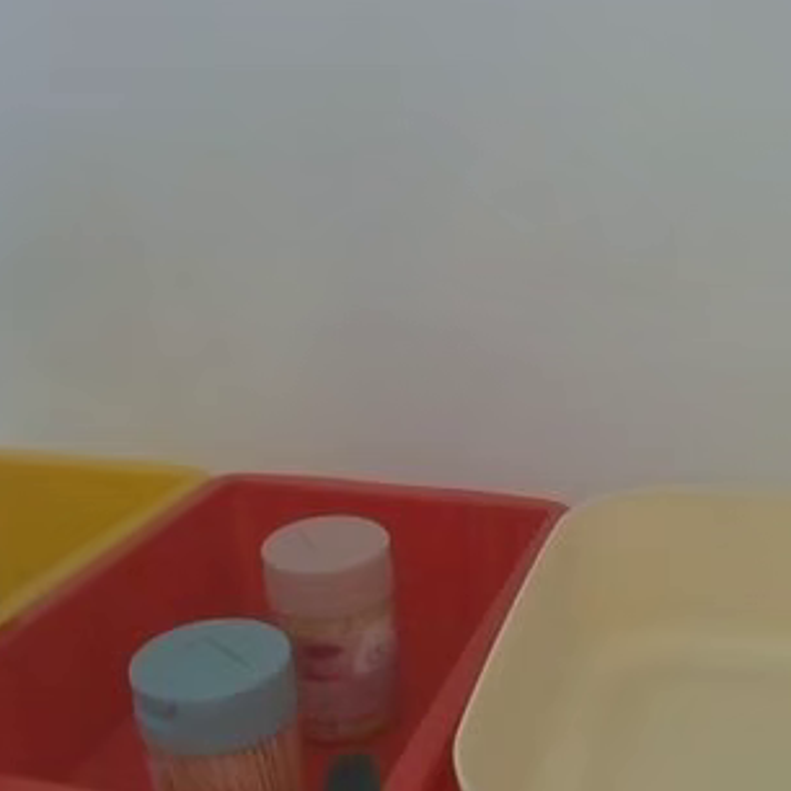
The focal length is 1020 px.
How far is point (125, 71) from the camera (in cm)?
50.1
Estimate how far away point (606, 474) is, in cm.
53.6
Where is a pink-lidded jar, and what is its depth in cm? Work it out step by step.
Location: (329, 580)
Opposite edges: (321, 519), (352, 736)
Apparent span = √((352 − 321)² + (736 − 519)²) = 219 px
Real span ≈ 8.8 cm
Depth = focal length × real span ÷ apparent span = 1020 × 8.8 ÷ 219 = 41.0 cm
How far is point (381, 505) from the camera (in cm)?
47.9
